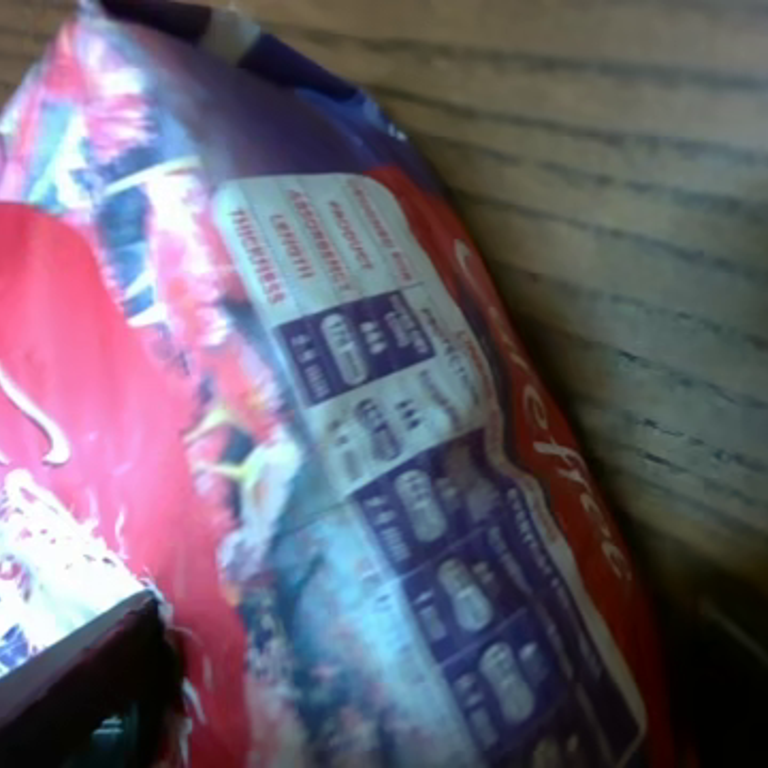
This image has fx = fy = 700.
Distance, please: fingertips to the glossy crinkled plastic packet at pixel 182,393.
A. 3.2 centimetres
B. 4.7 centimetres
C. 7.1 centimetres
B
